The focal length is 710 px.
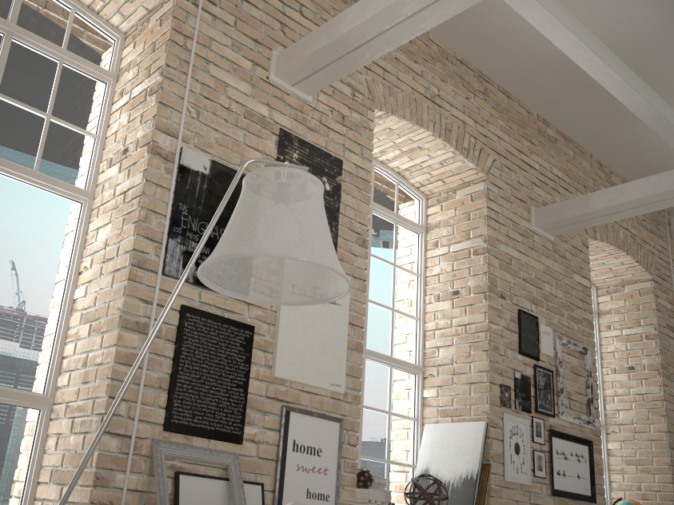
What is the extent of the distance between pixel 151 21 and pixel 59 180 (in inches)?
46.4

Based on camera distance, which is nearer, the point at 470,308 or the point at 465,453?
the point at 465,453

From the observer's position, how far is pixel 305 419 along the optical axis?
14.0 ft

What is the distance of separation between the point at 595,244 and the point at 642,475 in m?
2.49

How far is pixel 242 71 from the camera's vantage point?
4.55 metres

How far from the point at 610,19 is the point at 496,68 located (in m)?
1.02

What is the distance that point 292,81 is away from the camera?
4769 mm

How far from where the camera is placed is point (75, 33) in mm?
4521

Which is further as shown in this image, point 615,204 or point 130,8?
point 615,204

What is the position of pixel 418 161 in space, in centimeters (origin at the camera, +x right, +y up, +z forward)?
(70, 80, 635)

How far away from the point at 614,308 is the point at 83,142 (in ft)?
21.5

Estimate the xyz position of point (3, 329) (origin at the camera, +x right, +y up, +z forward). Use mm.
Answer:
(-1839, -426, 3778)

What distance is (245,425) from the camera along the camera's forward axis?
3967 millimetres

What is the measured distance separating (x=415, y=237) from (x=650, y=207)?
195 cm

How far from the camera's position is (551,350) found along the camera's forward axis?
6485 mm

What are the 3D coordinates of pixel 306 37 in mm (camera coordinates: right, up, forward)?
(-198, 1378, 4578)

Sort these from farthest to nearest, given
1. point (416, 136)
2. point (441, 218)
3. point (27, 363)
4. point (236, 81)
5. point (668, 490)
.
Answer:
point (668, 490)
point (441, 218)
point (416, 136)
point (236, 81)
point (27, 363)

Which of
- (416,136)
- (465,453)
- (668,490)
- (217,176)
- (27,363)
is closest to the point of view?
(27,363)

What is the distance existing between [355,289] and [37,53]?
2.55 m

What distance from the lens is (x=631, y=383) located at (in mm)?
8236

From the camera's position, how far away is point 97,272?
3920 mm

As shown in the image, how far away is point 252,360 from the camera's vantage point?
4.10 meters

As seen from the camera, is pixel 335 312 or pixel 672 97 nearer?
pixel 335 312
